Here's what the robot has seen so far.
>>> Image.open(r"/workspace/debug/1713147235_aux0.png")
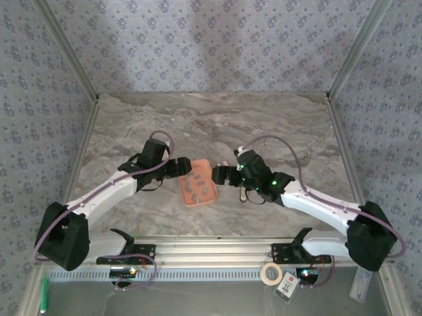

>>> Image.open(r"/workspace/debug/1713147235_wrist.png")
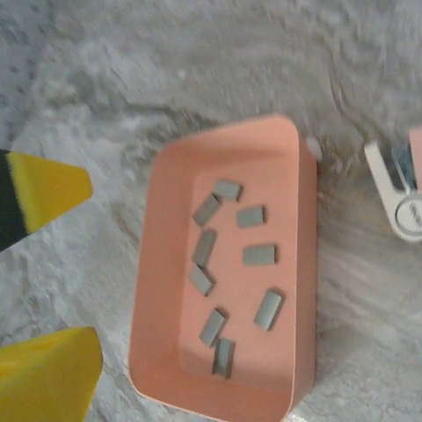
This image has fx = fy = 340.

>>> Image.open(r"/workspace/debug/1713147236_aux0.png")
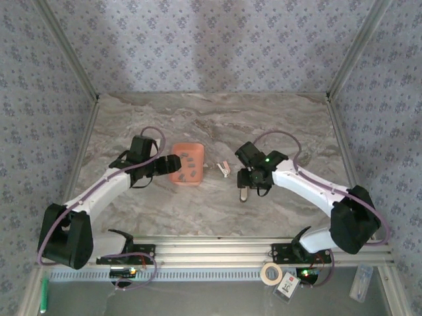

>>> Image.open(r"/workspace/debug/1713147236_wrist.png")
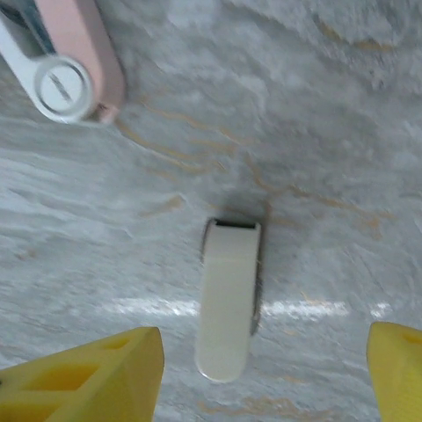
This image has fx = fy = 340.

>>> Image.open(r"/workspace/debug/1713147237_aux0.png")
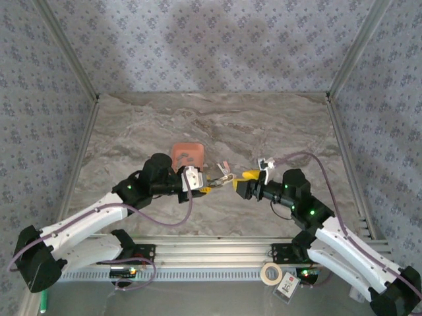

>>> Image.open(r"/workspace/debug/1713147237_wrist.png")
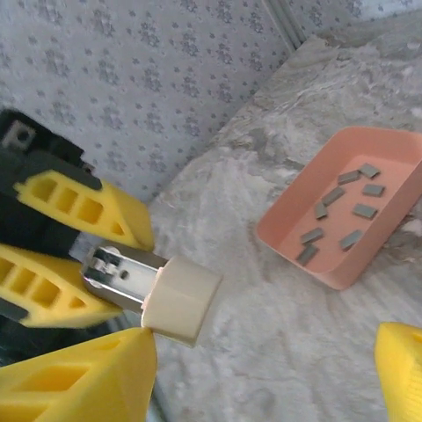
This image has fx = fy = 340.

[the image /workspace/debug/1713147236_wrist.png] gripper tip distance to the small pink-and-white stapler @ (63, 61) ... 13.3 cm
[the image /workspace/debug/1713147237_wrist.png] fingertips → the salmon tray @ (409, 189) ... 28.0 cm
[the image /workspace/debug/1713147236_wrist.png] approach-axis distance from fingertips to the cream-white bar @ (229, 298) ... 4.4 cm
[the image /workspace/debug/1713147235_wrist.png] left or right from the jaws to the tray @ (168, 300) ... left
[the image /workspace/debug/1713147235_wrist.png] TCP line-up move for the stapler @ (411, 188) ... 8.0 cm right, 0.5 cm up
